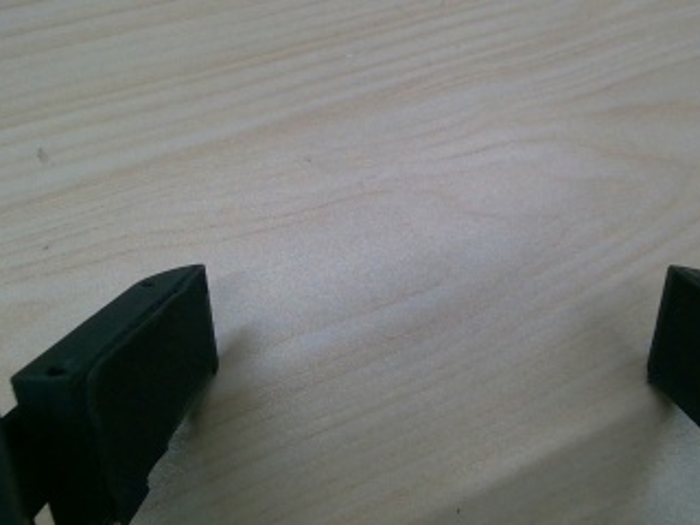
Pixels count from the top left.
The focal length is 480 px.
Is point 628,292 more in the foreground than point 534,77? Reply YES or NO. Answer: YES
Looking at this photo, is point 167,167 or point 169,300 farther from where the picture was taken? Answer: point 167,167
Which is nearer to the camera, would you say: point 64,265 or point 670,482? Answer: point 670,482
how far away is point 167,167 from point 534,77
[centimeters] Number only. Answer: 10.5
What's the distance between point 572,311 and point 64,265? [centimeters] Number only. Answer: 11.7
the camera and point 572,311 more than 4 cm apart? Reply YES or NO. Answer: YES
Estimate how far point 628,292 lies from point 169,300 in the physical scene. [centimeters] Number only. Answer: 9.6
